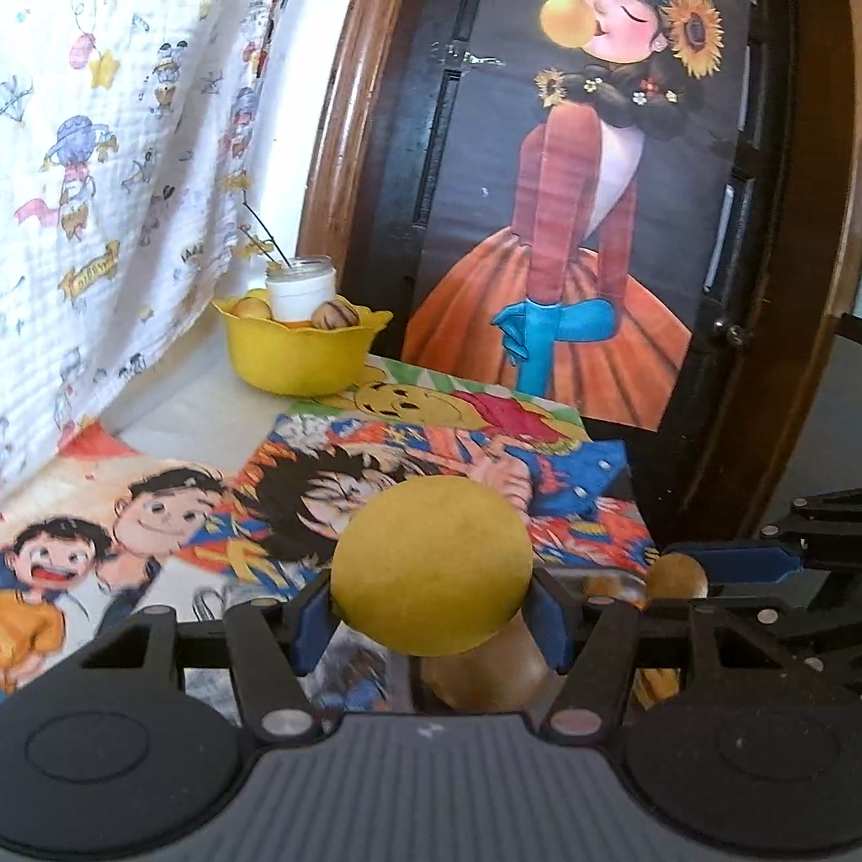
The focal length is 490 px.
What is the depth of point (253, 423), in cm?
48.4
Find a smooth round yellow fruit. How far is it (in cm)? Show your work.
Location: (433, 563)
Edge pixels: (344, 530), (522, 599)
Apparent size = sqrt((522 - 344)^2 + (599 - 530)^2) = 191 px
Actual size: about 5.1 cm
Distance from the camera = focal length * actual size / apparent size = 490 * 5.1 / 191 = 13.1 cm
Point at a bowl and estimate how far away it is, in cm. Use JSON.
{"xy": [304, 363], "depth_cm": 52.1}
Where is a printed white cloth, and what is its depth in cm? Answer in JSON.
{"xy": [71, 175], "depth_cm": 20.6}
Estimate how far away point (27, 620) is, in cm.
19.8
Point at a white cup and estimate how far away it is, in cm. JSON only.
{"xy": [296, 288], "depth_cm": 50.7}
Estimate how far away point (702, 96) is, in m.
0.70
